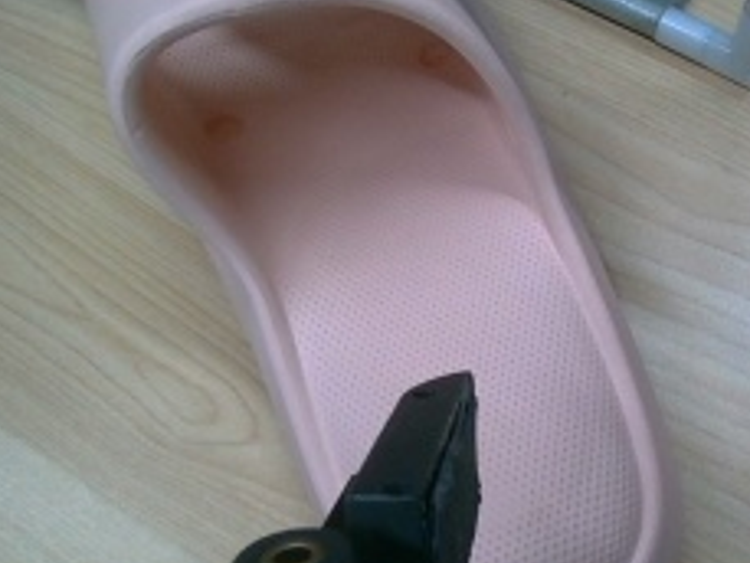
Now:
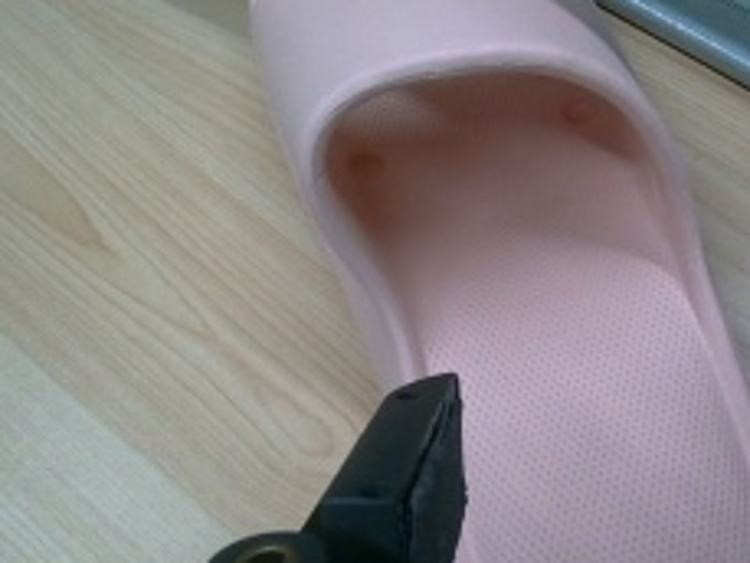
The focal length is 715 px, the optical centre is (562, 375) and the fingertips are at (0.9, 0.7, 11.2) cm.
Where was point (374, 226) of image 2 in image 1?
[227, 184]
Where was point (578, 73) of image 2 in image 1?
[387, 2]
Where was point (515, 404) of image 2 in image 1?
[385, 352]
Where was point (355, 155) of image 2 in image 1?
[211, 118]
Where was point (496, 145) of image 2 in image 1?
[350, 95]
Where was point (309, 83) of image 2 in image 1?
[113, 30]
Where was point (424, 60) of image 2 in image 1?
out of view
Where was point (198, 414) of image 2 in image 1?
[77, 394]
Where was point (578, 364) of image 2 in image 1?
[442, 307]
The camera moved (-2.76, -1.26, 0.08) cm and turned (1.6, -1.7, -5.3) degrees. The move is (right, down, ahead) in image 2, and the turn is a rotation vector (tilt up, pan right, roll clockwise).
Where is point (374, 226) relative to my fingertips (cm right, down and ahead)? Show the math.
Same point in image 1: (227, 184)
Lens distortion: small
Without the rotation = (227, 184) rotated by (-1.6, 1.7, 5.3) degrees = (273, 179)
Disparity in x = 273 − 374 = -101 px
Pixels from centre = 273 − 562 = -289 px
Depth = (focal length × move right − pixels from centre × move ahead) / disparity = (715 × (-2.76) − (-289) × 0.08) / (-101) = (-1973.4 − (-23.12)) / (-101) = -1950.28 / (-101) = 19.3 cm
Right of the camera = (x − centre x) × depth / focal length = (374 − 562) × 19.3 / 715 = -5.1 cm
Down from the camera = (y − centre y) × depth / focal length = (226 − 375) × 19.3 / 715 = -4.0 cm
Offset = (right, down, depth) − fingertips = (-5.1, -4.0, 19.3) − (0.9, 0.7, 11.2) = (-6.0, -4.7, 8.1) cm
Between the fingers? no
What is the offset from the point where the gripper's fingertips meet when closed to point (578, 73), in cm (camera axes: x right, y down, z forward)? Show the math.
Same point in image 1: (387, 2)
Lens distortion: small
Without the rotation = (387, 2) rotated by (-1.6, 1.7, 5.3) degrees = (445, 16)
Disparity in x = 445 − 578 = -133 px
Pixels from centre = 445 − 562 = -117 px
Depth = (focal length × move right − pixels from centre × move ahead) / disparity = (715 × (-2.76) − (-117) × 0.08) / (-133) = (-1973.4 − (-9.36)) / (-133) = -1964.04 / (-133) = 14.8 cm
Right of the camera = (x − centre x) × depth / focal length = (578 − 562) × 14.8 / 715 = 0.3 cm
Down from the camera = (y − centre y) × depth / focal length = (73 − 375) × 14.8 / 715 = -6.3 cm
Offset = (right, down, depth) − fingertips = (0.3, -6.3, 14.8) − (0.9, 0.7, 11.2) = (-0.6, -7.0, 3.6) cm
Between the fingers? no
